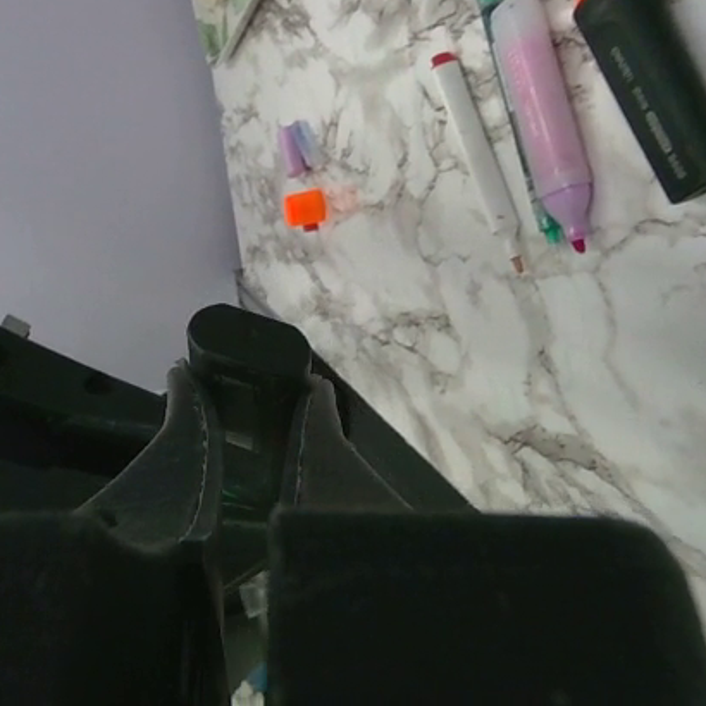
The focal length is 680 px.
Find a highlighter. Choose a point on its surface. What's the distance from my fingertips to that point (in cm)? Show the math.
Where the fingertips would meet: pixel (271, 387), depth: about 14.9 cm
Highlighter: pixel (622, 14), depth: about 20.7 cm
Forward = object depth - fingertip depth = 20.7 - 14.9 = 5.8 cm
Right of the fingertips: about 10.6 cm
Down from the fingertips: about -10.7 cm
Straight-line distance = sqrt(forward^2 + right^2 + down^2) = sqrt(5.8^2 + 10.6^2 + (-10.7)^2) = 16.1 cm
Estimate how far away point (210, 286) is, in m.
0.94
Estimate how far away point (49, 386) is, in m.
0.21
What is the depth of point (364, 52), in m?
0.42
